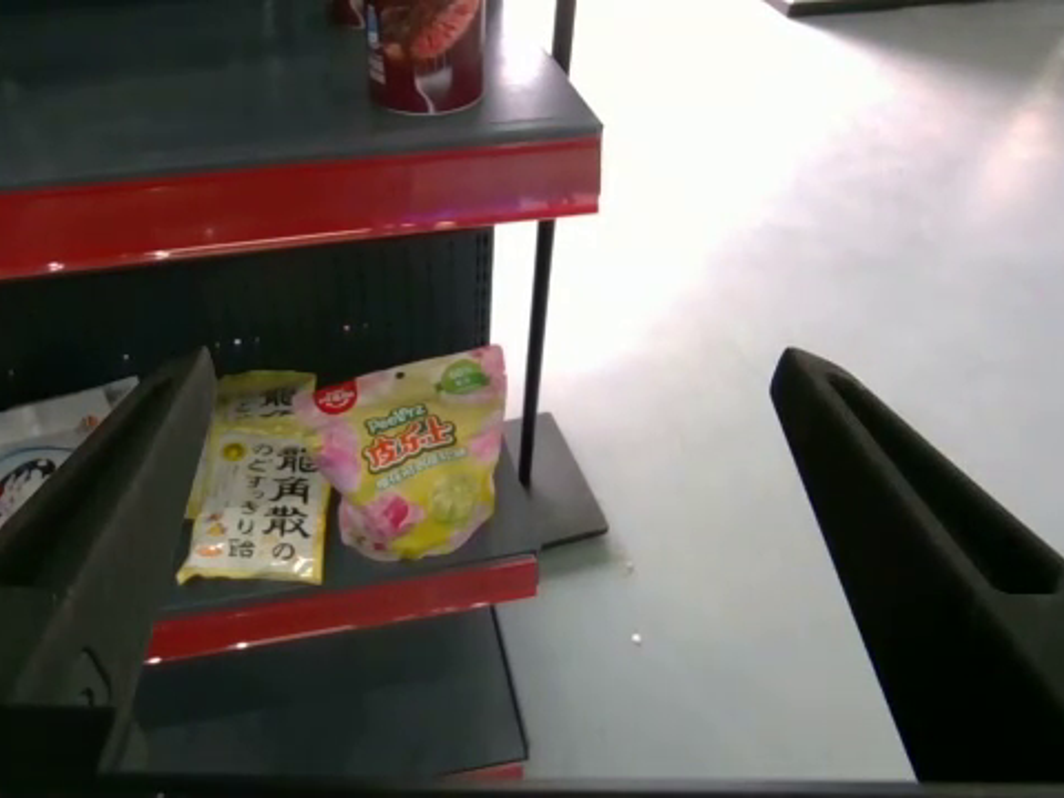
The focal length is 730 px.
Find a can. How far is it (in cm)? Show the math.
Pixel: (424, 32)
Edges: (369, 57), (484, 57)
Size in the image = 484 - 369 = 115 px
True size ≈ 6.1 cm
Depth = focal length · true size / size in the image = 730 · 6.1 / 115 = 38.7 cm
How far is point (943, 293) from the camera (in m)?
1.804
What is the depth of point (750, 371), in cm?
161.4
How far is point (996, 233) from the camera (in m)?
1.979
